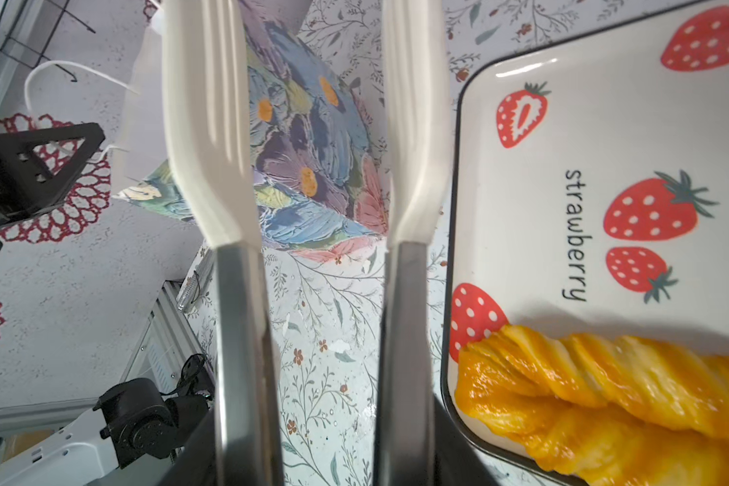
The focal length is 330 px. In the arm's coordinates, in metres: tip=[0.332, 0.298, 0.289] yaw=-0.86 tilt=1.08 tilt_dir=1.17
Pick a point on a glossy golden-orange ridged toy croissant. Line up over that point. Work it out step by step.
Glossy golden-orange ridged toy croissant: at (673, 428)
Spot straight below the gripper: (515, 376)
Offset right in the image ≈ 0.082 m
Offset up in the image ≈ -0.028 m
Image right, in the arm's axes = (cos(yaw), sin(yaw)) = (cos(-0.86), sin(-0.86)) = (0.652, -0.758)
Image up, in the arm's axes = (-sin(yaw), cos(yaw)) = (0.758, 0.652)
Move = offset right × image right + offset up × image up = 0.082 × (0.652, -0.758) + (-0.028) × (0.758, 0.652) = (0.032, -0.080) m
New position = tip + move = (0.332, 0.298) + (0.032, -0.080) = (0.364, 0.218) m
Length of the move = √(0.032² + (-0.080)²) = 0.086 m
Already lined up (within 0.02 m)? 0.086 ≥ 0.02, so no
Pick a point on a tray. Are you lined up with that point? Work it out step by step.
Tray: at (605, 109)
Spot straight below the gripper: (515, 376)
Offset right in the image ≈ 0.113 m
Offset up in the image ≈ 0.200 m
Image right, in the arm's axes = (cos(yaw), sin(yaw)) = (cos(-0.86), sin(-0.86)) = (0.652, -0.758)
Image up, in the arm's axes = (-sin(yaw), cos(yaw)) = (0.758, 0.652)
Move = offset right × image right + offset up × image up = 0.113 × (0.652, -0.758) + 0.200 × (0.758, 0.652) = (0.225, 0.045) m
New position = tip + move = (0.332, 0.298) + (0.225, 0.045) = (0.557, 0.343) m
Length of the move = √(0.225² + 0.045²) = 0.229 m
Lined up (within 0.02 m)? 0.229 ≥ 0.02, so no
